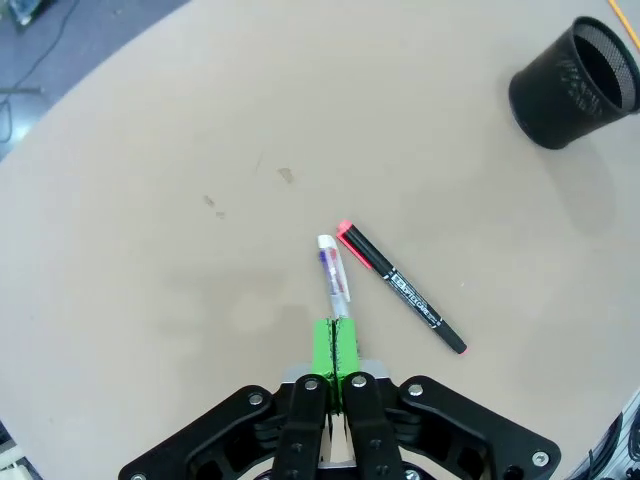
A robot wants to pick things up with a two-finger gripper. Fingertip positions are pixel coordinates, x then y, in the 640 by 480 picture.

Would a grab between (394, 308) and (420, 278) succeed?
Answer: Yes

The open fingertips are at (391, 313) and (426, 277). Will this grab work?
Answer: Yes

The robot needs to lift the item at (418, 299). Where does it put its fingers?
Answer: [[389, 306], [419, 274]]

